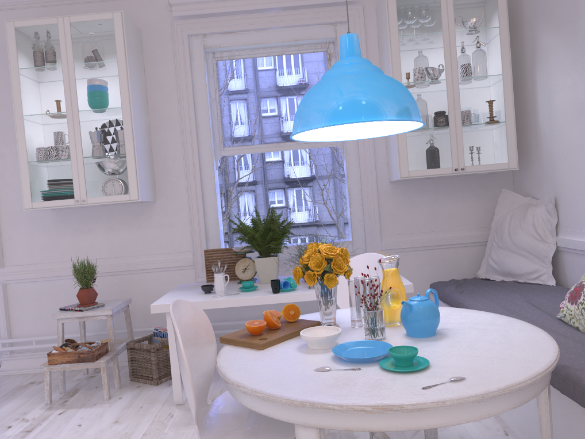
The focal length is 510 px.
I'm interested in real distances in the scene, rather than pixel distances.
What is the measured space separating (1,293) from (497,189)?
3.90m

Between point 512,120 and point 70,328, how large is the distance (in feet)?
11.8

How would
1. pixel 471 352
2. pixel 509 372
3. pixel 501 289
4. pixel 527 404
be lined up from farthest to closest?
1. pixel 501 289
2. pixel 527 404
3. pixel 471 352
4. pixel 509 372

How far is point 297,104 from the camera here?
404cm

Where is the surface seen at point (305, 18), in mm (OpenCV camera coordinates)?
(98, -1521, 3862)

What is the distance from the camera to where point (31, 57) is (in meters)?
3.51

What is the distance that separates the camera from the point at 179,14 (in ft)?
12.4

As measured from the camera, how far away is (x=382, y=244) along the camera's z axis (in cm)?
390

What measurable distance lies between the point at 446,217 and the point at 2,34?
3677 mm

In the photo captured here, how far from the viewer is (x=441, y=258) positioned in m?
3.91

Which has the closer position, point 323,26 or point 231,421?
point 231,421

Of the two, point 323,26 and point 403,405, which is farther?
point 323,26

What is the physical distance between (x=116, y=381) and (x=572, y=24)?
11.7 ft

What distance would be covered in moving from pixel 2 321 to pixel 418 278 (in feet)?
10.6

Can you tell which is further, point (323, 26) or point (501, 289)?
point (323, 26)

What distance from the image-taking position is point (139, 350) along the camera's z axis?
11.4 feet

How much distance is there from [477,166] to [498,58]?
29.4 inches

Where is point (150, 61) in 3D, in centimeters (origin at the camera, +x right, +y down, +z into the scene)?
(-109, -121, 389)

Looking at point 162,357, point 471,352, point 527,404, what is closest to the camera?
point 471,352

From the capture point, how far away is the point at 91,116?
3.52 meters

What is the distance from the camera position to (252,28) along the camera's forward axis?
3.87 metres

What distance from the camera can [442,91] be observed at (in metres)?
3.48

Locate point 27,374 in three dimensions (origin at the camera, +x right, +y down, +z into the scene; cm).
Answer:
(-203, 118, 390)
